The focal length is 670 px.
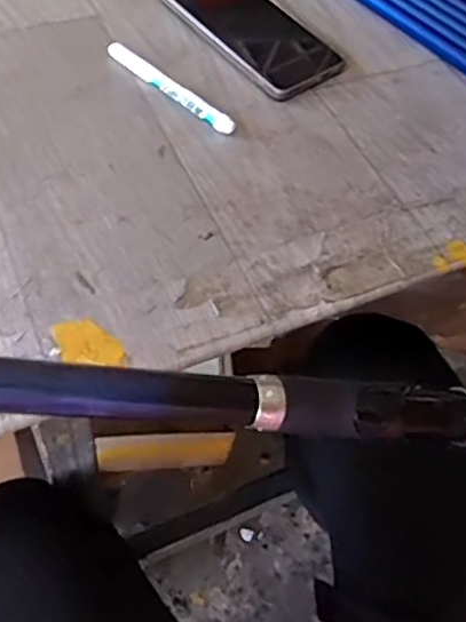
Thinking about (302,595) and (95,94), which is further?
(302,595)

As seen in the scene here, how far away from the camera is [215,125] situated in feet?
1.508

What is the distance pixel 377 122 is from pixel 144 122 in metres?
0.173

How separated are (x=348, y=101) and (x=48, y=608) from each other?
17.00 inches

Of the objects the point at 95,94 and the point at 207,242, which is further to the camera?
the point at 95,94

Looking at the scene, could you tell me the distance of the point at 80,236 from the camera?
15.84 inches

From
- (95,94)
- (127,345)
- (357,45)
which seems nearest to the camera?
(127,345)

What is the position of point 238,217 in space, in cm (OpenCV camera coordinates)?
(0.3, -6.0, 42.4)

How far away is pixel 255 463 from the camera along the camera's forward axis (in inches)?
44.93

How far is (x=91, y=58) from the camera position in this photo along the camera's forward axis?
1.611 feet

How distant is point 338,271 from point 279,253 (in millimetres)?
37

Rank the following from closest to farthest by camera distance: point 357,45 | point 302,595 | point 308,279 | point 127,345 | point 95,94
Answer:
point 127,345 → point 308,279 → point 95,94 → point 357,45 → point 302,595

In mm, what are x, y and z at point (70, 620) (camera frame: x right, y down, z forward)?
(-117, 218, 504)

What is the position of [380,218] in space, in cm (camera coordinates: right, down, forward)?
(9.7, -6.2, 44.0)

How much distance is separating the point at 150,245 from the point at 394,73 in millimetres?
262

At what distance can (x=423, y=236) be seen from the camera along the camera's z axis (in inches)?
17.18

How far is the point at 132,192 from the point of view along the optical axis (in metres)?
0.424

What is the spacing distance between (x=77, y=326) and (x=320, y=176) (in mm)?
195

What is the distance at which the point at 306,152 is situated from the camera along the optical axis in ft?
1.526

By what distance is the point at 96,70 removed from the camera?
1.593ft

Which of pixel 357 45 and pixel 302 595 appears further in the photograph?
pixel 302 595

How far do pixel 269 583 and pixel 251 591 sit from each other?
0.030 metres

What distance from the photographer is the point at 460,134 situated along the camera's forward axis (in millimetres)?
495
